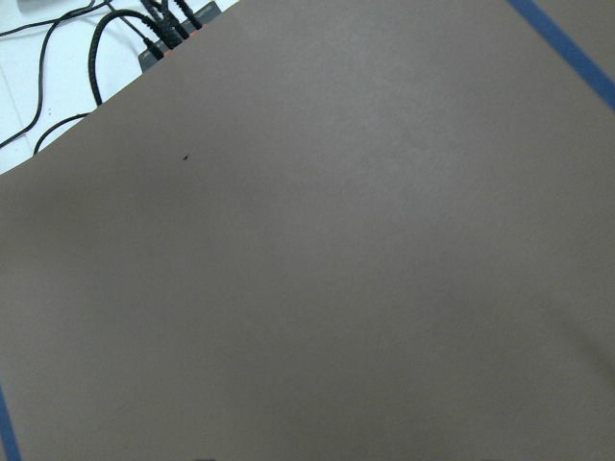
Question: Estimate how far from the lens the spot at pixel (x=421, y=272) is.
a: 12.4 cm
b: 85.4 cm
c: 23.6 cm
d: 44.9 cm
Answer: c: 23.6 cm

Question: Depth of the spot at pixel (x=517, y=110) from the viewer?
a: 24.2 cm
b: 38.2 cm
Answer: a: 24.2 cm

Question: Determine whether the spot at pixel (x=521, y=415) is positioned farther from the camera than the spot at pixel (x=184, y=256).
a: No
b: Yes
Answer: a: No

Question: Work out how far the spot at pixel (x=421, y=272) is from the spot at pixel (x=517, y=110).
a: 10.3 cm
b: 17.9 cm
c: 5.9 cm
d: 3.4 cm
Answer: a: 10.3 cm

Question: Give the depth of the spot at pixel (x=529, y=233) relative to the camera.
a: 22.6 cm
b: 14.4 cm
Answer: a: 22.6 cm

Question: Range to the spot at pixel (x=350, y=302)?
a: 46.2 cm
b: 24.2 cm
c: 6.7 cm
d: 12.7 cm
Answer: b: 24.2 cm

